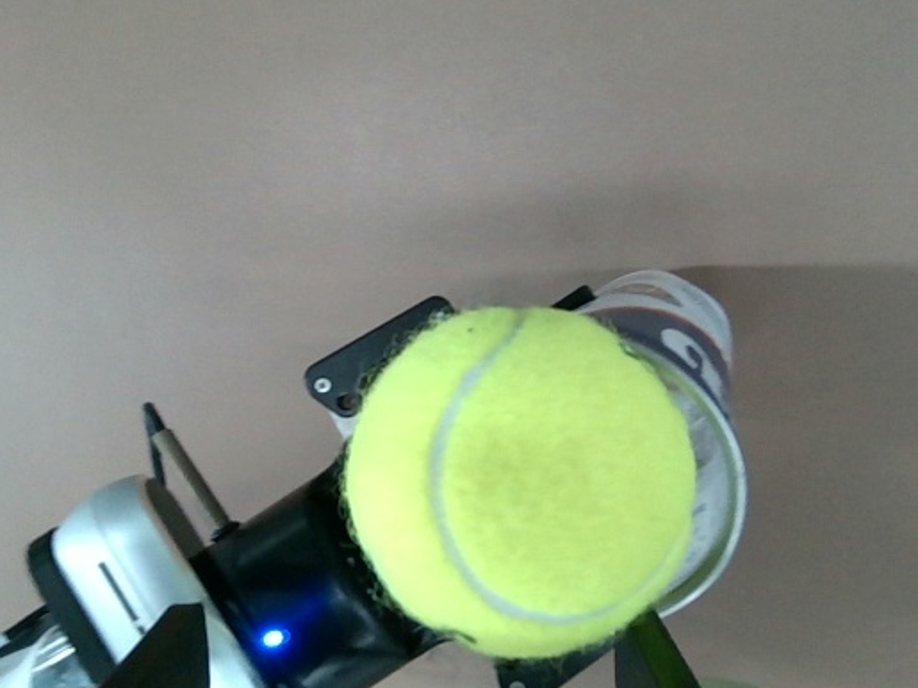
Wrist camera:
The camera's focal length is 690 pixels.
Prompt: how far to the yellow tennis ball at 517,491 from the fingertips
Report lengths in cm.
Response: 7.1

